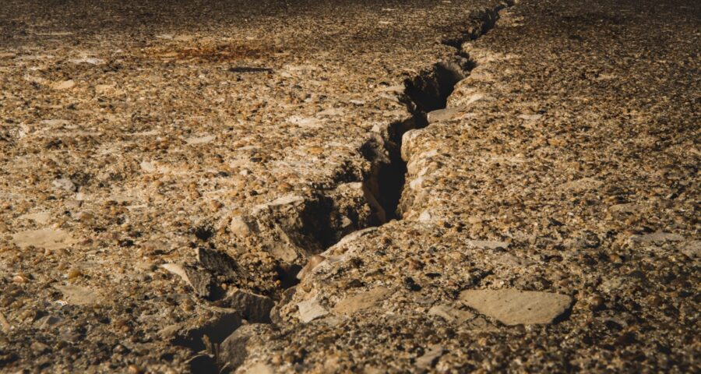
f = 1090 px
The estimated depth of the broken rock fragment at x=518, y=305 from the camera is 43 cm.
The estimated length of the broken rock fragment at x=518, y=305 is 4 cm.
